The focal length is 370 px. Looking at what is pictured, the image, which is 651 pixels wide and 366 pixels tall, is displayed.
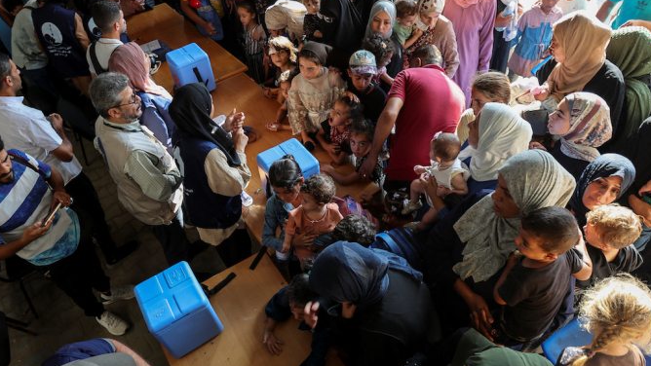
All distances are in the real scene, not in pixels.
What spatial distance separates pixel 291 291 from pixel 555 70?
2.65 meters

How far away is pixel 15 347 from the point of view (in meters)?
3.02

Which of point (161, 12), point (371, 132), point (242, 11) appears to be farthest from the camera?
point (161, 12)

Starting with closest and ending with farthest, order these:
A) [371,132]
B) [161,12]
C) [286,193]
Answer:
[286,193] < [371,132] < [161,12]

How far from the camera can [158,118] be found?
3.04 m

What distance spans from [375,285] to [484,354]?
500 mm

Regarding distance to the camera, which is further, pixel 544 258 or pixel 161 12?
pixel 161 12

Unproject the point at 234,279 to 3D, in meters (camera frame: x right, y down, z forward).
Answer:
(-0.61, 0.64, 2.43)

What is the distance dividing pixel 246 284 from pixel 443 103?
1825 millimetres

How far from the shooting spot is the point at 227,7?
4.75 m

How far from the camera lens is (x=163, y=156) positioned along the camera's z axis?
2636 mm

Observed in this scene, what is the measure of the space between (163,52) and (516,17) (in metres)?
3.89

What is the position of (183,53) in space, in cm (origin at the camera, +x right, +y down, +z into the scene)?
(-138, -126, 355)

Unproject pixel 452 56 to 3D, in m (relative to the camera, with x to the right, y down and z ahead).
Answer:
(1.21, -1.20, 3.55)

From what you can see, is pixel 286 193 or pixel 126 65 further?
pixel 126 65

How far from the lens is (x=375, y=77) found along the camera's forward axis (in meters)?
3.10

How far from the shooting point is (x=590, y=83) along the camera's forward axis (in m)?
2.76

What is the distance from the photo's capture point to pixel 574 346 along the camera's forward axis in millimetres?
2130

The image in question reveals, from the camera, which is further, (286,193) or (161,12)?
(161,12)

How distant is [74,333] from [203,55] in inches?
108

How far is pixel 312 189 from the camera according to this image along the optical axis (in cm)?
214

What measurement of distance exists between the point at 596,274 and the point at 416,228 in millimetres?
991

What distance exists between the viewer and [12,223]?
225 centimetres
